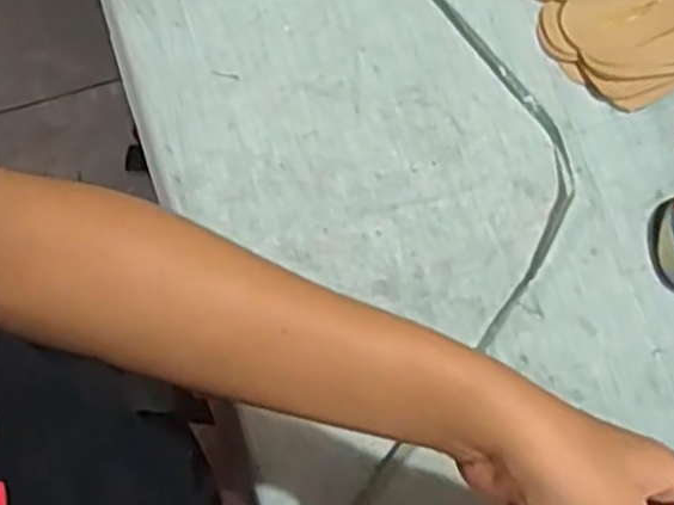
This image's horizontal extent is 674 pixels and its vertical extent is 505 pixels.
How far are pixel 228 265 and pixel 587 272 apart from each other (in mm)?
312

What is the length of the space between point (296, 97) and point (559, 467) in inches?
12.77

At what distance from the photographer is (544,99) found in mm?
612

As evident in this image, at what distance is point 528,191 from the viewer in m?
0.598

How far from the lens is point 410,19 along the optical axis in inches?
23.95

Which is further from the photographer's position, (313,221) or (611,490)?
(313,221)

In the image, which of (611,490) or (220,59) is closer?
(611,490)

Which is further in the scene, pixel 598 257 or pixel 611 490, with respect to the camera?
pixel 598 257

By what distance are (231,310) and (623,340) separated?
0.326 metres

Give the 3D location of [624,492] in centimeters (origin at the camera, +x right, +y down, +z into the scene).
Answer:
(10.6, 8.9, 36.0)

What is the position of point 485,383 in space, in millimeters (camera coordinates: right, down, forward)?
(55, 49, 351)

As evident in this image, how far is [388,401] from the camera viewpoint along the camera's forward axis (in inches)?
14.00

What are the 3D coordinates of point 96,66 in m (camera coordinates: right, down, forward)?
(-0.372, -0.288, 1.328)

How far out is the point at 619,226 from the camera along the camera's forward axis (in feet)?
1.981

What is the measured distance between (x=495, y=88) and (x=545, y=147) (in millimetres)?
51

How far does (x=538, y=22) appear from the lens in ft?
2.022

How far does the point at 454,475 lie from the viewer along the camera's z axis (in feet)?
1.813

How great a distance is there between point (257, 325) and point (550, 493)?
0.124m

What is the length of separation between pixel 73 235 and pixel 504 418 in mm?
176

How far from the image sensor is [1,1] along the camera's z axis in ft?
4.315

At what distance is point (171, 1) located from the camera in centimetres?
59.1
